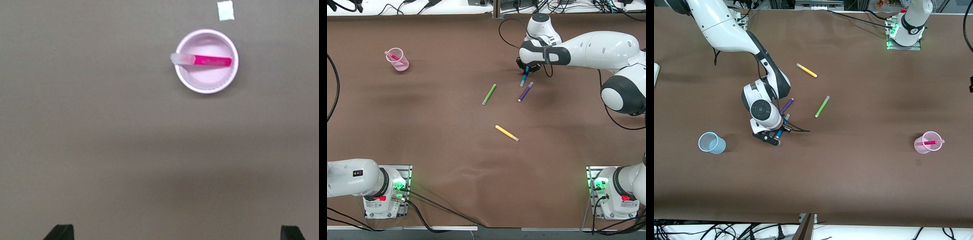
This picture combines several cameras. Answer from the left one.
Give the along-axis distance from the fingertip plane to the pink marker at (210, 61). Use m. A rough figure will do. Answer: 0.38m
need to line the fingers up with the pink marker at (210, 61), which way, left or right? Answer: right
